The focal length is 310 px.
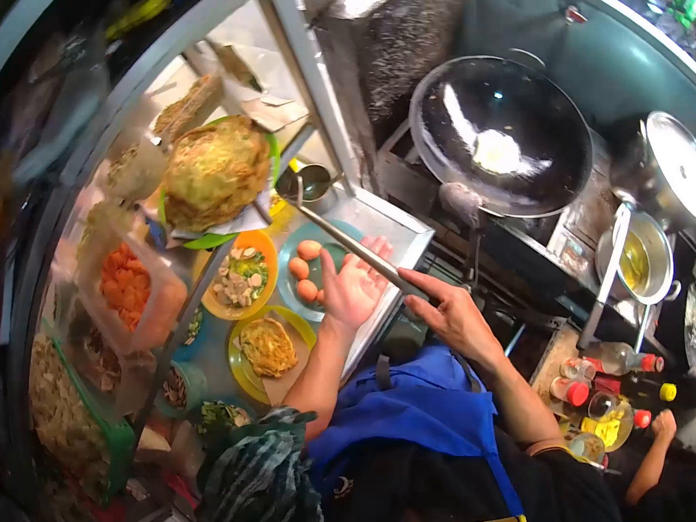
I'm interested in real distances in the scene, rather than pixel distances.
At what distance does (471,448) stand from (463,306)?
173mm

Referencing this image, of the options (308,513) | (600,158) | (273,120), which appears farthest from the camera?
(600,158)

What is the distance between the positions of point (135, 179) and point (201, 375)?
49.1cm

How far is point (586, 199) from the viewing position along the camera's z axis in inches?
24.26

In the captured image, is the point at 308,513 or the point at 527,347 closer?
the point at 308,513

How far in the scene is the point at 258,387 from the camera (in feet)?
2.092

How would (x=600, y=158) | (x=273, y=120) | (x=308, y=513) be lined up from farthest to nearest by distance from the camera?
(x=600, y=158)
(x=273, y=120)
(x=308, y=513)

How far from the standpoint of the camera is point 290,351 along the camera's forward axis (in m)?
0.648

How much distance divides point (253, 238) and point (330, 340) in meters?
0.355

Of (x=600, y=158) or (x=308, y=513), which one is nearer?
(x=308, y=513)

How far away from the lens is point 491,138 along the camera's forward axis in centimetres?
71.2

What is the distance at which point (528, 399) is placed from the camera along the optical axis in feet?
1.031

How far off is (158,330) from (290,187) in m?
0.346

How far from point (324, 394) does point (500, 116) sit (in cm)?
80.7

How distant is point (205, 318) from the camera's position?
669 millimetres

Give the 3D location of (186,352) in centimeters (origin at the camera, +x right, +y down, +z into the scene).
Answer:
(-41.6, 22.9, 67.5)

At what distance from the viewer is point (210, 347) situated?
670 mm

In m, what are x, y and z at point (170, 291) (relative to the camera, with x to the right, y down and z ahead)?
(-0.250, 0.043, 0.374)

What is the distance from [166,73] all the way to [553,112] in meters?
0.905

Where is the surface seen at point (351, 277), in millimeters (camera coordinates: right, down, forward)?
(6, 27, 508)

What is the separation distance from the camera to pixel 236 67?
39.4 cm

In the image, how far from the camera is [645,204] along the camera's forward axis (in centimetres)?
49.4
